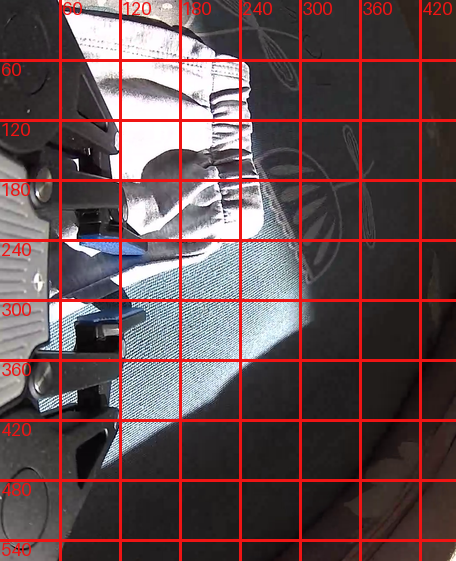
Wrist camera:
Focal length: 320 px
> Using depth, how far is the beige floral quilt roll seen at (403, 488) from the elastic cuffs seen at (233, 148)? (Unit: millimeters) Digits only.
402
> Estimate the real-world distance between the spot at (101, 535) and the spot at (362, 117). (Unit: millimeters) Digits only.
419
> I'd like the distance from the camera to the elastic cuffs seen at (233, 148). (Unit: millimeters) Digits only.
150
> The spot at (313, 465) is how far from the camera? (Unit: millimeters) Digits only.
263
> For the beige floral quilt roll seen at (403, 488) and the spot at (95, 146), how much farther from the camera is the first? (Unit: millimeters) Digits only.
210
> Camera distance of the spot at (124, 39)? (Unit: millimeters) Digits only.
116
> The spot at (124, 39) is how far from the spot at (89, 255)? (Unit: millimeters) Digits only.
105
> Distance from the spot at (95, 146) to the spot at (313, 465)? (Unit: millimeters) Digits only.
306
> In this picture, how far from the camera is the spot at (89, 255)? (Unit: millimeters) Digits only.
120
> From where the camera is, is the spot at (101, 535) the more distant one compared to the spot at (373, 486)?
No.
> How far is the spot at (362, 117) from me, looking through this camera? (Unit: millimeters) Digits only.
283
